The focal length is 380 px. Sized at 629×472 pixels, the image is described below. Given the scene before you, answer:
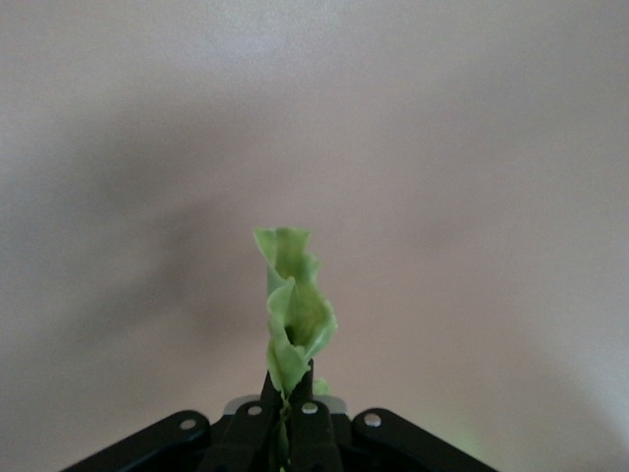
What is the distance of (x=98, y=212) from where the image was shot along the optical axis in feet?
0.90

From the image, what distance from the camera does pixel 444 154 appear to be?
31.4 cm

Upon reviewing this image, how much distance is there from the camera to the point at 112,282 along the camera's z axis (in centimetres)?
29.8

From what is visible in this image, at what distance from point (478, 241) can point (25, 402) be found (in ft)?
1.41

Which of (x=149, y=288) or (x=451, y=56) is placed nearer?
(x=451, y=56)

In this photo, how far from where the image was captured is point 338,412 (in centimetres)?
12.4

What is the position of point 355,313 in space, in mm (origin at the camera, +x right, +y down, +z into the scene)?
(37, 72, 362)

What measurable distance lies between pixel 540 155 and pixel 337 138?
188 mm

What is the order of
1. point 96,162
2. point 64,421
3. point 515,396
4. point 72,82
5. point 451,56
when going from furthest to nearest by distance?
point 515,396
point 64,421
point 451,56
point 96,162
point 72,82

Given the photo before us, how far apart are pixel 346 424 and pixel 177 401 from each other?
11.79 inches

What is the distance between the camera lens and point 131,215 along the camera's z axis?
0.28m

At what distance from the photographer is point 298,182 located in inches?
11.69

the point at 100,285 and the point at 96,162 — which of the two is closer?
the point at 96,162

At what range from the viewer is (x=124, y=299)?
306 millimetres

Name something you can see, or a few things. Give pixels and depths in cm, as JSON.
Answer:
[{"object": "plain brown table", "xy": [472, 148], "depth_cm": 31.7}, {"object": "lettuce", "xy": [293, 315], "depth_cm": 14.2}]

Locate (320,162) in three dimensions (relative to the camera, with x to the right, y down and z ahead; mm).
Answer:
(3, -58, 294)

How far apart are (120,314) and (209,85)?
0.20m

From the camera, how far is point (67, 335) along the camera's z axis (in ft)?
1.01
